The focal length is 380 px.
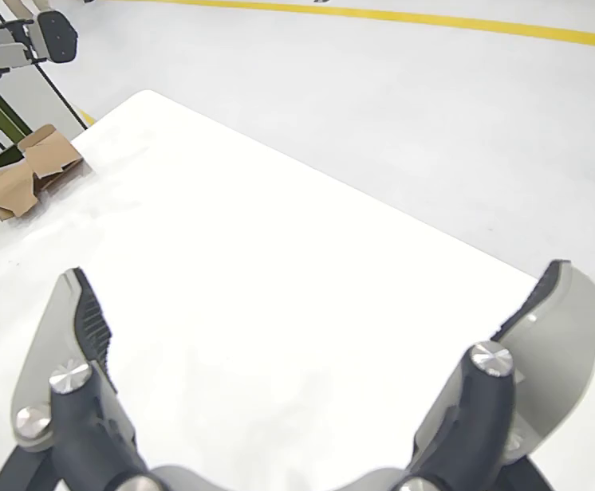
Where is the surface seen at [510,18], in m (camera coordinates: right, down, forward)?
(0.967, -1.042, 1.636)

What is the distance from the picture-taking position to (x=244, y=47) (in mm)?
2161

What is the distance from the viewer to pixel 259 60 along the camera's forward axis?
6.590 ft

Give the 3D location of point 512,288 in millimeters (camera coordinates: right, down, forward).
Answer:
(165, 31, 287)

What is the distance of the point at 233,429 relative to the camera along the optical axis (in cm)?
29.4

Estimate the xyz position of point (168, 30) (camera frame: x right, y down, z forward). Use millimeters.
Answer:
(-935, -1559, 2646)

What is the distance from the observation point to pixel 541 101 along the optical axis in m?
1.268

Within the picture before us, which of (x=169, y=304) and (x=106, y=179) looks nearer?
(x=169, y=304)

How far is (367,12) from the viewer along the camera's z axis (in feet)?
6.679

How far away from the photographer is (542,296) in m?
0.086

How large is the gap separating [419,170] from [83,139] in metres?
0.971

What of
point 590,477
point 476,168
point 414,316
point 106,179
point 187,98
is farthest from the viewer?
point 187,98

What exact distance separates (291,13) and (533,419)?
266.7cm

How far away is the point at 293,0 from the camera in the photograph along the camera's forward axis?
240.9 cm

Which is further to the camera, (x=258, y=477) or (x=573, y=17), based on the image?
(x=573, y=17)

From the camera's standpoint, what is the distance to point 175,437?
0.304 m

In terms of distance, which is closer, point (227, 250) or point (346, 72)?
point (227, 250)

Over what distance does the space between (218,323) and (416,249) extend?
194mm

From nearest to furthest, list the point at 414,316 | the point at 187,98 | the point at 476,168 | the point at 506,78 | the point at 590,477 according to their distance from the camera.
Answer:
1. the point at 590,477
2. the point at 414,316
3. the point at 476,168
4. the point at 506,78
5. the point at 187,98

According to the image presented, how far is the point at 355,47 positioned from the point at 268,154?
164.8 cm

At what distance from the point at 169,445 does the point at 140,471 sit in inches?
10.86

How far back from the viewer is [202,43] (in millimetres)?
2341

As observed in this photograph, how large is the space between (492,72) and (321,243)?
1.461m
